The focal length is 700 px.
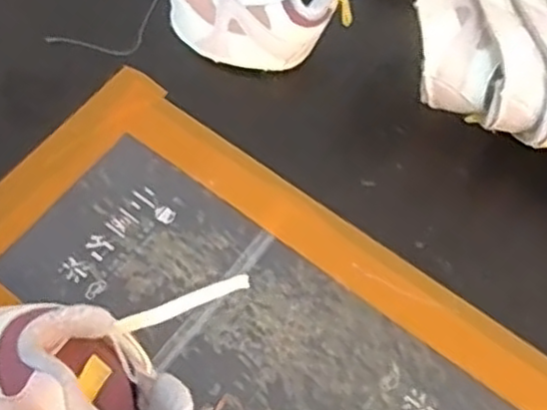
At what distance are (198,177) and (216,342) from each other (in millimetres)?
120

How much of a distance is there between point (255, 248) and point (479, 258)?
0.147 meters

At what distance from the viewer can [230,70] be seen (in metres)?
0.554

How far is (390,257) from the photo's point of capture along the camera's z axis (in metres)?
0.493

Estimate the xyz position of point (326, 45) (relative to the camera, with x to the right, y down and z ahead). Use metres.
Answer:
(0.039, -0.129, 0.579)

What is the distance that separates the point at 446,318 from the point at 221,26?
10.21 inches

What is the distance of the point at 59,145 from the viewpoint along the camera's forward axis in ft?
1.605

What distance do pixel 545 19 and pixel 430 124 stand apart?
9.8 centimetres

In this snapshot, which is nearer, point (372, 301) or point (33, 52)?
point (372, 301)

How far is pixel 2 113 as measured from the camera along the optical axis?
488mm

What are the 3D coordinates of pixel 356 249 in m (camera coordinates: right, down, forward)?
(0.051, 0.029, 0.489)

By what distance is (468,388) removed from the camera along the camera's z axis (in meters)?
0.452

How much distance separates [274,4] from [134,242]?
0.675 ft

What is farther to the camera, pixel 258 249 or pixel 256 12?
pixel 256 12

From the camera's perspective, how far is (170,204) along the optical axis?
1.577 ft

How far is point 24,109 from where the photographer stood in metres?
0.495

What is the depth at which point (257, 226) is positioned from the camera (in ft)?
1.585

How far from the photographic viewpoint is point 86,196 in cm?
47.3

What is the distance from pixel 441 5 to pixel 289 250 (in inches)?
7.71

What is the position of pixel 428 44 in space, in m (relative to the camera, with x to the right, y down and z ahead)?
(0.099, -0.108, 0.498)
